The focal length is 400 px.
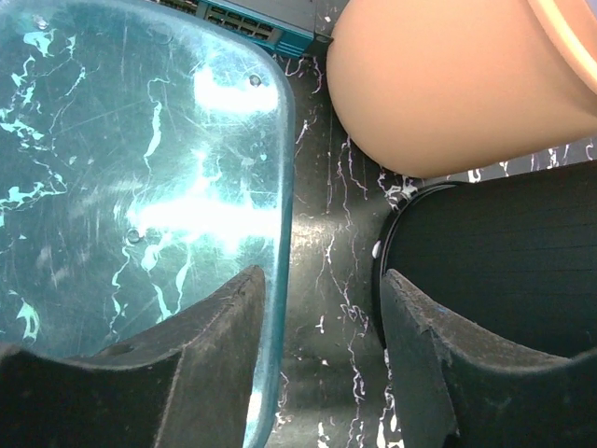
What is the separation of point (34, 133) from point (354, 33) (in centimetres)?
25.8

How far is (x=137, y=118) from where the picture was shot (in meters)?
0.337

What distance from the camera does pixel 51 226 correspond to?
30.4cm

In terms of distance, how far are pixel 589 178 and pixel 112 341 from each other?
1.174 feet

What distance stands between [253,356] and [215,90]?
0.207 m

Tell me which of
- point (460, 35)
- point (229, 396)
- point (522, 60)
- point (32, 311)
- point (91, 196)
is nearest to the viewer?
point (229, 396)

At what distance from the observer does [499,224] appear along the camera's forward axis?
29.5 centimetres

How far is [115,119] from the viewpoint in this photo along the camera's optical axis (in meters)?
0.330

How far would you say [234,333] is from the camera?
10.7cm

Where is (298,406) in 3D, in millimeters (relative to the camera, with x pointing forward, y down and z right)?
(356, 162, 1)

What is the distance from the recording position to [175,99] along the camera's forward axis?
351 mm

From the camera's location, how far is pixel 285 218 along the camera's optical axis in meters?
0.288

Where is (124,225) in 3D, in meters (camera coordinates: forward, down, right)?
(0.322, 0.001, -0.134)

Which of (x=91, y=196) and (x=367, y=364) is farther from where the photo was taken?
(x=367, y=364)

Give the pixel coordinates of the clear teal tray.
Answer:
[118, 187]

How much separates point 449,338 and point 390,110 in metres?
0.277

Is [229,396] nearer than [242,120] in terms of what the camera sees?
Yes

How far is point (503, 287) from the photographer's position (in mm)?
274
